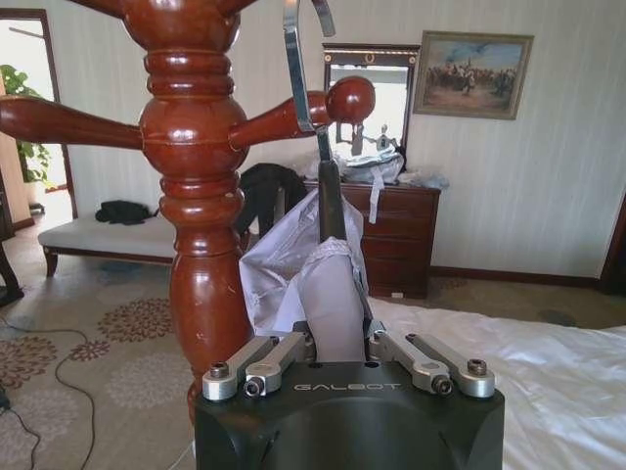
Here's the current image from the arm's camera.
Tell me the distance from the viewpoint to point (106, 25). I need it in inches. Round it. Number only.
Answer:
128
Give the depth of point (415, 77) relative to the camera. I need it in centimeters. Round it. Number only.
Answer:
308
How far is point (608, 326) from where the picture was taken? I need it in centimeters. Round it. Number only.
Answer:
279
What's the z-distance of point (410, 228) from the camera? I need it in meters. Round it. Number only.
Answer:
2.98
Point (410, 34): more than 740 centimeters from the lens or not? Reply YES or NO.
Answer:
NO
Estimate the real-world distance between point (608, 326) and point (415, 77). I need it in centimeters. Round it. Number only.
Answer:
237
